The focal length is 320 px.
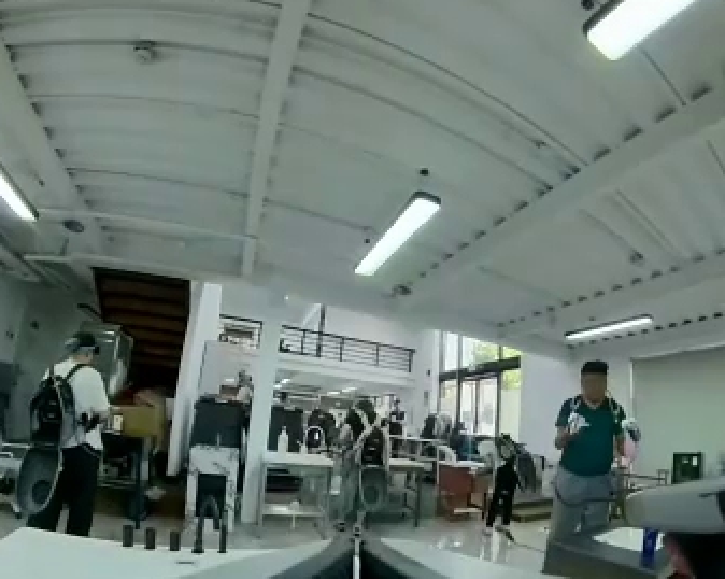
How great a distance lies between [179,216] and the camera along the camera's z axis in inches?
112.78

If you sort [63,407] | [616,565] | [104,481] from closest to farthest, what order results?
[616,565] → [63,407] → [104,481]

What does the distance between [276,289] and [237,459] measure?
6.320 feet

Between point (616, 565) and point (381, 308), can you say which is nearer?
point (616, 565)

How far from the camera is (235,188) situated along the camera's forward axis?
255.0 cm

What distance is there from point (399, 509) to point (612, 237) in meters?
3.660

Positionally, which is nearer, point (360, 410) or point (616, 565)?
point (616, 565)

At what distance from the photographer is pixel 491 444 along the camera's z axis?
327.8 cm

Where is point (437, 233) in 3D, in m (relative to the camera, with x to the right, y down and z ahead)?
(0.672, -0.517, 2.987)

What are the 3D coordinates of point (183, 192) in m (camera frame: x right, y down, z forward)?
(-1.450, -0.862, 2.569)

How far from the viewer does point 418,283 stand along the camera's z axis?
381.1cm

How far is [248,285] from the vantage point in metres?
3.647

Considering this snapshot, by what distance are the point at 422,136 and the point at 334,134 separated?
53.8 cm

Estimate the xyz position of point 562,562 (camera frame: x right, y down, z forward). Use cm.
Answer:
(78.3, 96.7, 81.8)

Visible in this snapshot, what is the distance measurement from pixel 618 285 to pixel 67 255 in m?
6.109

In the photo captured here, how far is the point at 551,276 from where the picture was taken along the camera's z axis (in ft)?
11.070

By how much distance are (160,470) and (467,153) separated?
4134 millimetres

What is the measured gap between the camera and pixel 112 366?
2992 millimetres

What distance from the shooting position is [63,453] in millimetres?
1439

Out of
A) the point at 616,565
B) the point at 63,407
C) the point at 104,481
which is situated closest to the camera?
the point at 616,565

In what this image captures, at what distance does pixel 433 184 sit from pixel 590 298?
107.36 inches

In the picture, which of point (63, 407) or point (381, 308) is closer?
point (63, 407)

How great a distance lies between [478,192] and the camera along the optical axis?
2.431 meters
